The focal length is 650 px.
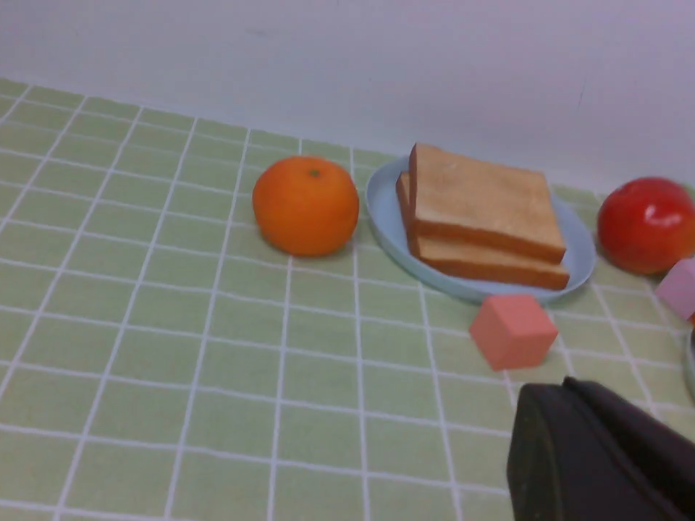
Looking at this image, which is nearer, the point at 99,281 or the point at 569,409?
the point at 569,409

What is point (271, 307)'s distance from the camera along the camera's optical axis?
410mm

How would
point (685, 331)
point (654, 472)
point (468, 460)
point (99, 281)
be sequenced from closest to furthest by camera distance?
point (654, 472) < point (468, 460) < point (99, 281) < point (685, 331)

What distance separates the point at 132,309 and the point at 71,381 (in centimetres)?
6.2

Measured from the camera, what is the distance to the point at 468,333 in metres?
0.436

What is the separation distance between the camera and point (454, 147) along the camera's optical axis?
621mm

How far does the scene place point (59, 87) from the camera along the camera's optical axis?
1.859 ft

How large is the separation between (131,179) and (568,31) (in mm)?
372

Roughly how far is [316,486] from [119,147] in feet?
1.061

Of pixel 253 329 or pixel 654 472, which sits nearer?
pixel 654 472

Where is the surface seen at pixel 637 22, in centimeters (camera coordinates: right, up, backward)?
(23.4, 19.3, -55.1)

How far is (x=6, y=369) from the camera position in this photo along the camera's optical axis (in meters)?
0.327

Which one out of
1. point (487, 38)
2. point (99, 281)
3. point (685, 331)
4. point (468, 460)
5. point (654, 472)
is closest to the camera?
point (654, 472)

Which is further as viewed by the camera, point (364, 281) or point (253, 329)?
point (364, 281)

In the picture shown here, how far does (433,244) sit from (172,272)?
0.185 meters

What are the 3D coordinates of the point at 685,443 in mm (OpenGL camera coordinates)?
(47, -26, -95)

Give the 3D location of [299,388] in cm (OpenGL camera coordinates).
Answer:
(-2.7, -7.2, -36.4)

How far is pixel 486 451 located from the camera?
36.3cm

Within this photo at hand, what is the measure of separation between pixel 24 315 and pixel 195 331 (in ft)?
0.310

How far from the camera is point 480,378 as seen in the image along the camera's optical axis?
40.6cm

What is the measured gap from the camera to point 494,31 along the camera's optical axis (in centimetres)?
55.2

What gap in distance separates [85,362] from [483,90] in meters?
0.409

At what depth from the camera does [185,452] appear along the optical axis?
315 millimetres
